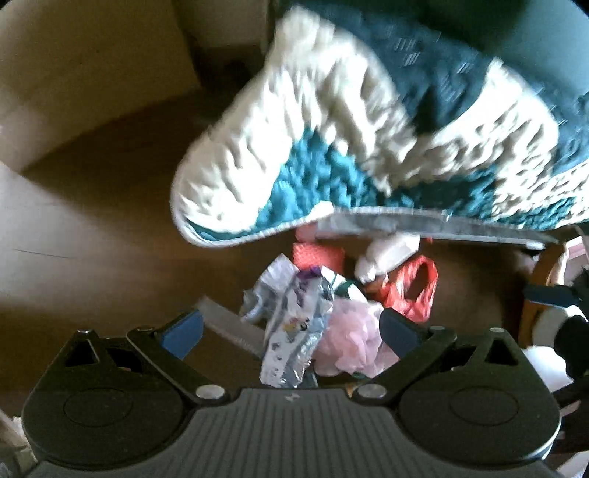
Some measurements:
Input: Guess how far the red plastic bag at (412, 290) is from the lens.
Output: 43.9 centimetres
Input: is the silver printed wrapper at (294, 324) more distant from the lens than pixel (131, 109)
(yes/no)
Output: no
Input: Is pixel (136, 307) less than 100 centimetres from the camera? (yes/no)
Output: yes
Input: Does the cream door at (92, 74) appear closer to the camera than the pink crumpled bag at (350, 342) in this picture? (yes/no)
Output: no
